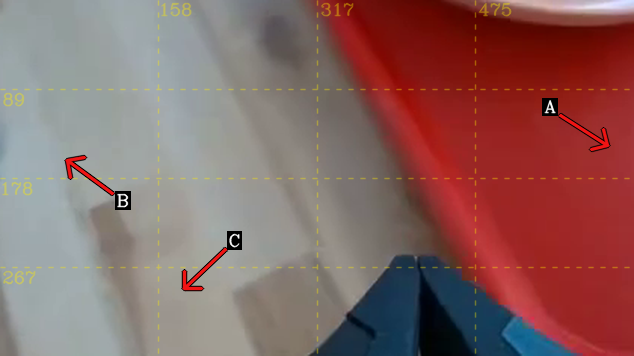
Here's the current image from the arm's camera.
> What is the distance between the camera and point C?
0.217 metres
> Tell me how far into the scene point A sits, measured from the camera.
0.205 metres
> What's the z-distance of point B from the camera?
0.246 metres
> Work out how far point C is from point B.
0.088 metres
